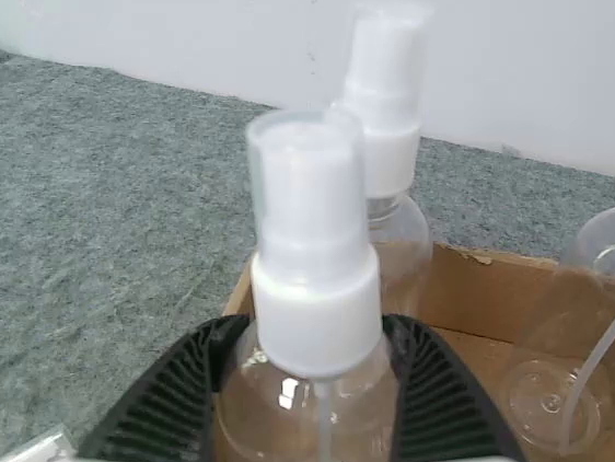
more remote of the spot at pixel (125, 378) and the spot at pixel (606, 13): spot at pixel (606, 13)
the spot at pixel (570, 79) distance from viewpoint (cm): 29.7
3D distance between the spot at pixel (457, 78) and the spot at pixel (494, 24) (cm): 4.0
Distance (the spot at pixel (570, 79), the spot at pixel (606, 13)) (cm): 4.2
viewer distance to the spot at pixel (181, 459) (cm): 8.3
